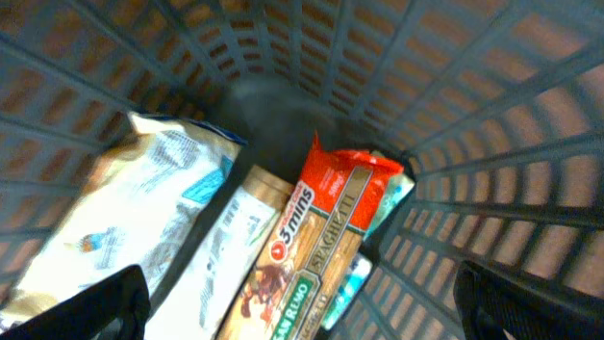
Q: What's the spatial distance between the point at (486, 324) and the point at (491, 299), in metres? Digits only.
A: 0.010
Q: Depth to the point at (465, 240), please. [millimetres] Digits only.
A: 201
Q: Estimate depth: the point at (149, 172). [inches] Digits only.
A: 9.9
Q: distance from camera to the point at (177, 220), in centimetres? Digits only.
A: 28.8
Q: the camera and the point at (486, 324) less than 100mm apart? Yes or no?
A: yes
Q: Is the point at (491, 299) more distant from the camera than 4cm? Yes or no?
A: yes
